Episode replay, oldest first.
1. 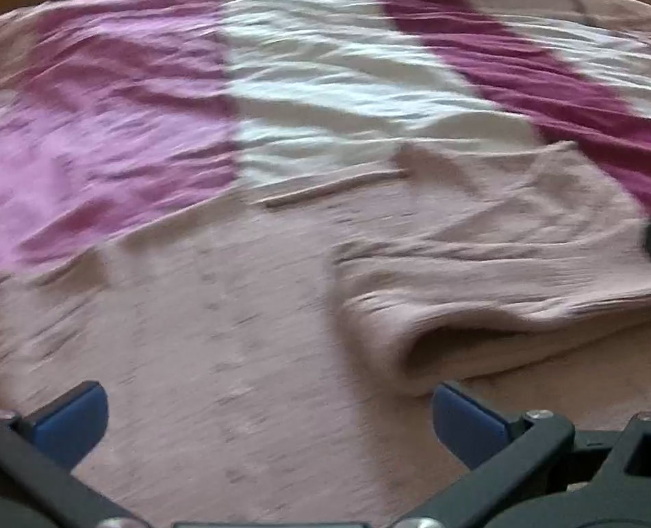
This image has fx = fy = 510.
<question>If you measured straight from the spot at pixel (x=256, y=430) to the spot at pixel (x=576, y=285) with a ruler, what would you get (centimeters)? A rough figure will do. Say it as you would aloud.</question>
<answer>Twenty centimetres.</answer>
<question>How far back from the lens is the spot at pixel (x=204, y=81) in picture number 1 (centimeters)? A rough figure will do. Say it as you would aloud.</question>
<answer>Sixty-five centimetres.</answer>
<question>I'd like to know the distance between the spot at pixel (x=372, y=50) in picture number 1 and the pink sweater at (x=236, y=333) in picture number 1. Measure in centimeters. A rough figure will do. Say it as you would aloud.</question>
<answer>Fifty centimetres.</answer>
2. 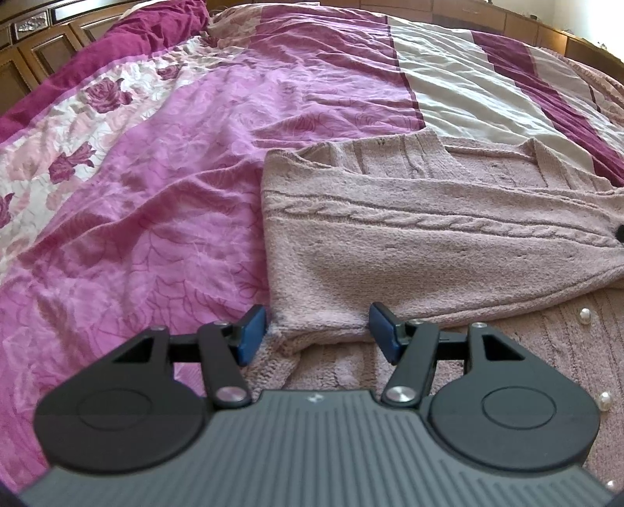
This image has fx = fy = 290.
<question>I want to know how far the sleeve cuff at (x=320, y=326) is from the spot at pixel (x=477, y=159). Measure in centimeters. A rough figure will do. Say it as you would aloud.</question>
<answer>Twenty-five centimetres.</answer>
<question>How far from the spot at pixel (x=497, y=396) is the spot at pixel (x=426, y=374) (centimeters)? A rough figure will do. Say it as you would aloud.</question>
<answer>Two centimetres.</answer>
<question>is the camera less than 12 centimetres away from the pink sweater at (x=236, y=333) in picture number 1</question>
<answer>No.</answer>
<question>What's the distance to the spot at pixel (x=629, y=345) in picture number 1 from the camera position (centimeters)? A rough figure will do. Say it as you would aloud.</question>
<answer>Twenty-five centimetres.</answer>
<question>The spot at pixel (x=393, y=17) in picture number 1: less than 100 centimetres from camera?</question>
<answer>Yes.</answer>
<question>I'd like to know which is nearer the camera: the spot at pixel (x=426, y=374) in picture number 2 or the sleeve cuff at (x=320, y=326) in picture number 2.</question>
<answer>The spot at pixel (x=426, y=374) in picture number 2.</answer>
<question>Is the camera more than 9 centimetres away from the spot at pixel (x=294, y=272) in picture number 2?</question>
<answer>Yes.</answer>
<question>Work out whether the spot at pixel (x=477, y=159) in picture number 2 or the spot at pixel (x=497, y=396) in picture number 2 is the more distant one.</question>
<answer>The spot at pixel (x=477, y=159) in picture number 2.</answer>
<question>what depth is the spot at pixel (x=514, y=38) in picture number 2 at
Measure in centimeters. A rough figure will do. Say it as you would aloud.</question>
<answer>One hundred forty-three centimetres.</answer>
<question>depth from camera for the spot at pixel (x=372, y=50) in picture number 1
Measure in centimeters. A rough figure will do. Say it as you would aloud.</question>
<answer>Sixty-five centimetres.</answer>
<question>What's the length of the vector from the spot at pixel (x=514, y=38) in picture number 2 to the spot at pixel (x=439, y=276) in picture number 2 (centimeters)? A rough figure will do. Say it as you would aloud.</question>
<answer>Two hundred fifty centimetres.</answer>
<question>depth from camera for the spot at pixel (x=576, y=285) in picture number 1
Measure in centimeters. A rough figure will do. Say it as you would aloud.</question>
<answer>Twenty-eight centimetres.</answer>
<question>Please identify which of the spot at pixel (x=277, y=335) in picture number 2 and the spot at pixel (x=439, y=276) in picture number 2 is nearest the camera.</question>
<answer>The spot at pixel (x=277, y=335) in picture number 2.</answer>
